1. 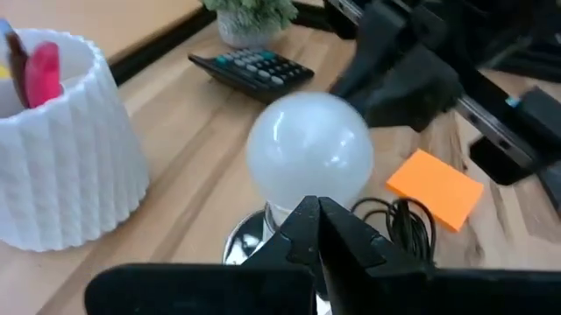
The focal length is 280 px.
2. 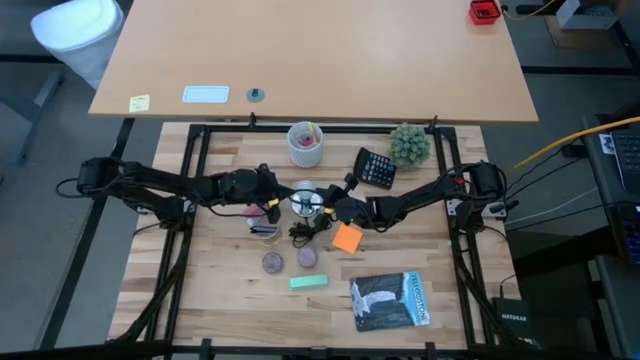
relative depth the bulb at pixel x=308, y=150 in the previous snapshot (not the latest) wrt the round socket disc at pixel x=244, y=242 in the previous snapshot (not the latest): -106 mm
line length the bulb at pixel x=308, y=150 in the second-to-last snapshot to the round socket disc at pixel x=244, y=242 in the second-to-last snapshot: 135 mm
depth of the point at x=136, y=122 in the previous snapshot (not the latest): 327 mm
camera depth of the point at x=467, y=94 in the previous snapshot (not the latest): 158 mm
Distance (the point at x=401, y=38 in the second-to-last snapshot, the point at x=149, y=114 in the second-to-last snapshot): 288 mm
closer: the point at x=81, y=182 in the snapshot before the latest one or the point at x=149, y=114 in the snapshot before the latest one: The point at x=81, y=182 in the snapshot before the latest one
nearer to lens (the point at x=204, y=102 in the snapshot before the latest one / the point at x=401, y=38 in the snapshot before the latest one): The point at x=401, y=38 in the snapshot before the latest one
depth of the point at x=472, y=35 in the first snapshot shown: 153 mm
